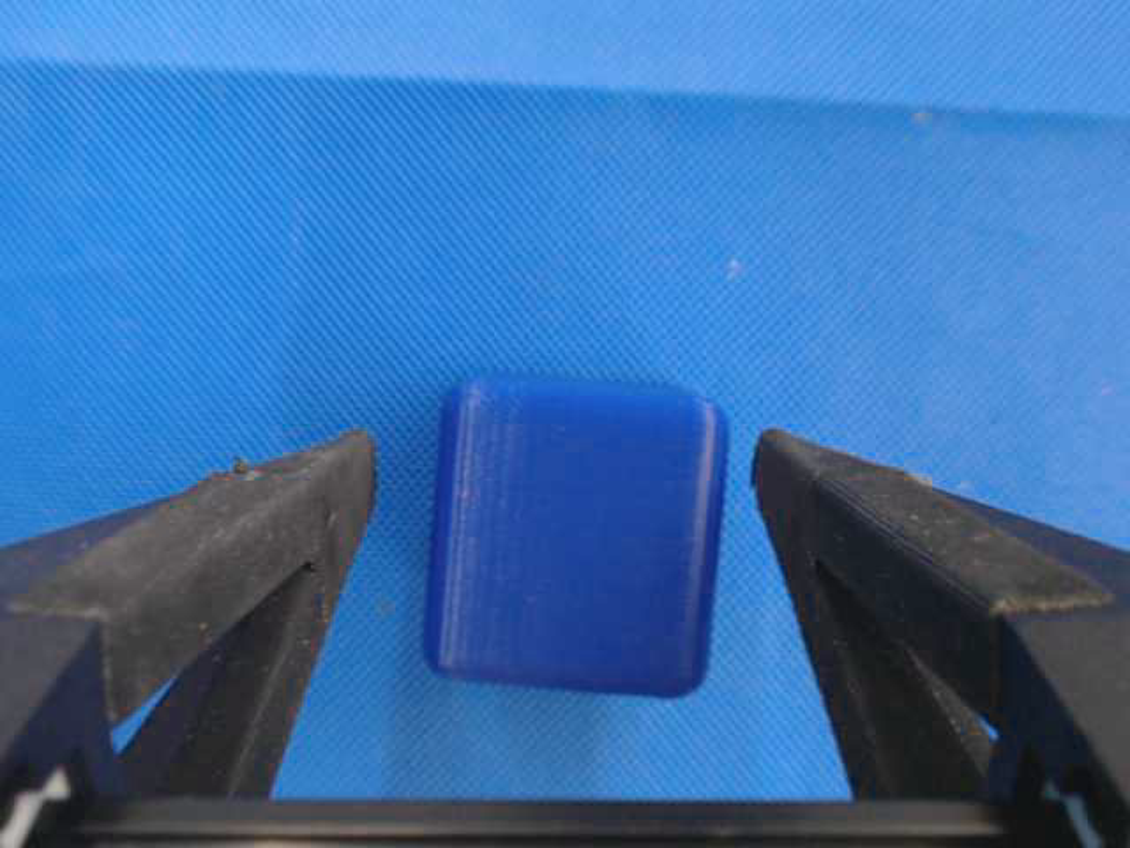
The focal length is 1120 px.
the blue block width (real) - 3.5cm
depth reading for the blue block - 13.6cm
